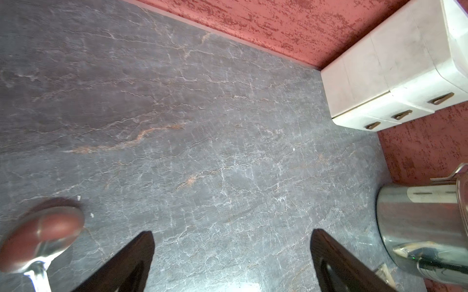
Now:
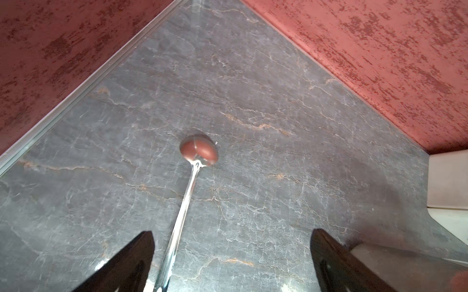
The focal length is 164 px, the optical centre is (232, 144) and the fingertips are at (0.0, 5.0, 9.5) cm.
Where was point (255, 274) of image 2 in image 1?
out of view
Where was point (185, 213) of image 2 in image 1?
out of view
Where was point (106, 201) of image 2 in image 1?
out of view
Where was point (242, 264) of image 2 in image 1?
out of view
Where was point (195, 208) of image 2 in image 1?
out of view
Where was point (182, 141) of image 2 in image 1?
[8, 234]
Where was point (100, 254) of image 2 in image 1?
out of view
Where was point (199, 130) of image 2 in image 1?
[37, 198]
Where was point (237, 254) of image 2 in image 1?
out of view
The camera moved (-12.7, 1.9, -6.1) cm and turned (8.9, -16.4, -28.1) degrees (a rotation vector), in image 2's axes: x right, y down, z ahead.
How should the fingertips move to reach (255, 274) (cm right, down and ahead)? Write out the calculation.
In image 1: out of view, so can't triangulate
Depth by eye ~ 29.9 cm
Right of the camera ~ 4.3 cm
Down from the camera ~ 22.1 cm
Offset = (right, down, depth) - fingertips = (4.3, 22.1, 29.9) - (0.0, 5.0, 9.5) = (4.3, 17.1, 20.4) cm
Is that point where the fingertips would close? no
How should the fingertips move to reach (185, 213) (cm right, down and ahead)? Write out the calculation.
In image 1: out of view, so can't triangulate
Depth by eye ~ 26.3 cm
Right of the camera ~ -7.4 cm
Down from the camera ~ 10.2 cm
Offset = (right, down, depth) - fingertips = (-7.4, 10.2, 26.3) - (0.0, 5.0, 9.5) = (-7.4, 5.2, 16.8) cm
Is that point where the fingertips would close? no
